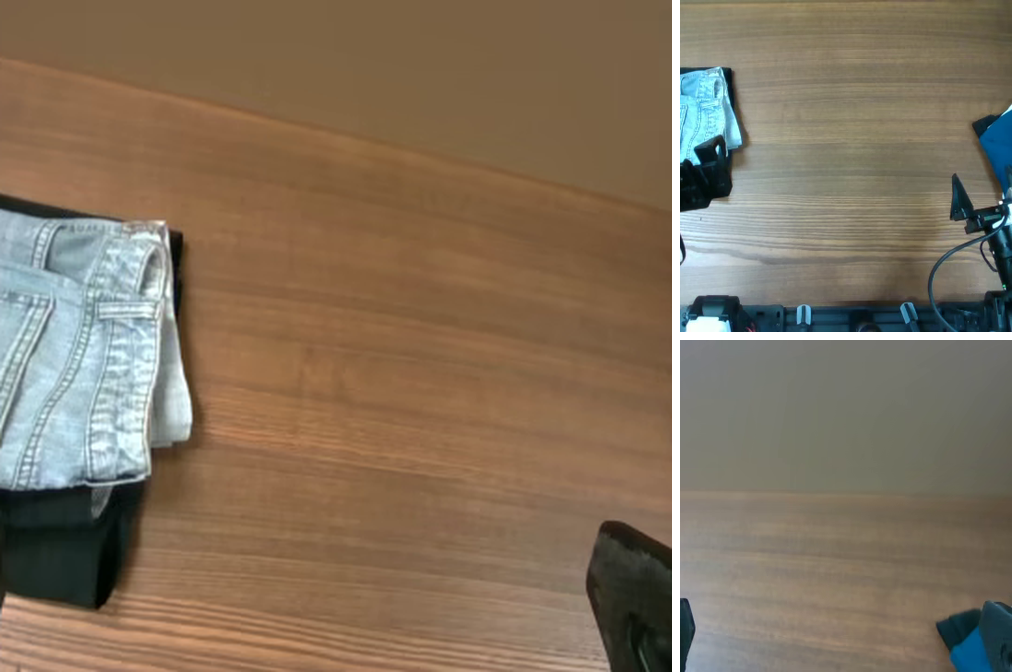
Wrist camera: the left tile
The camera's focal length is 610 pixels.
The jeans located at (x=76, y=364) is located 38.8 cm from the end effector's fingertips.
